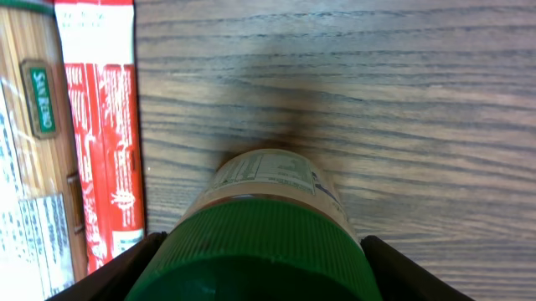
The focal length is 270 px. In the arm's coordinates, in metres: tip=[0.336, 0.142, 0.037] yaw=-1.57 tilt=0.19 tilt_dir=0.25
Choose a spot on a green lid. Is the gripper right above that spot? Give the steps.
Green lid: pixel (255, 249)
Spot straight below the gripper: (269, 196)
Gap right in the picture ≈ 0.000 m
Gap up in the picture ≈ 0.019 m, after correcting for the viewing angle (in raw pixels, the point is below the landing spot)
Picture right, in the arm's axes = (cos(yaw), sin(yaw)) = (cos(-1.57), sin(-1.57)) = (0.001, -1.000)
Picture up, in the arm's axes = (-sin(yaw), cos(yaw)) = (1.000, 0.001)
Move = gap right × picture right + gap up × picture up = 0.000 × (0.001, -1.000) + 0.019 × (1.000, 0.001) = (0.019, 0.000) m
Target = tip + move = (0.336, 0.142) + (0.019, 0.000) = (0.355, 0.142) m
Length of the move = √(0.019² + 0.000²) = 0.019 m
Lined up (within 0.02 m)? 0.019 < 0.02, so yes
